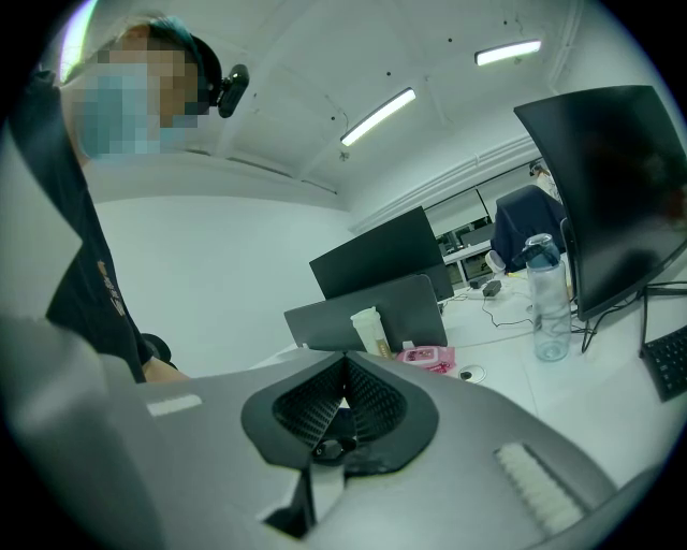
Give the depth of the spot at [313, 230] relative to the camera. 2.684 m.
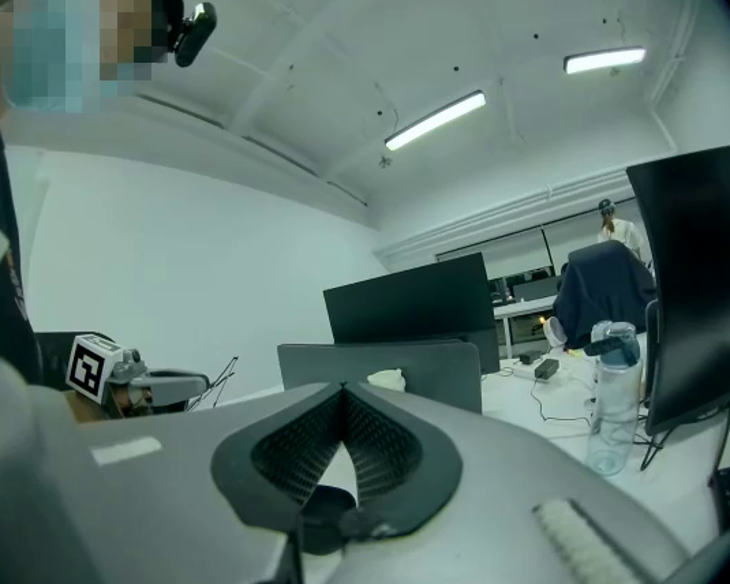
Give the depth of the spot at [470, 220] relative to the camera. 2.763 m.
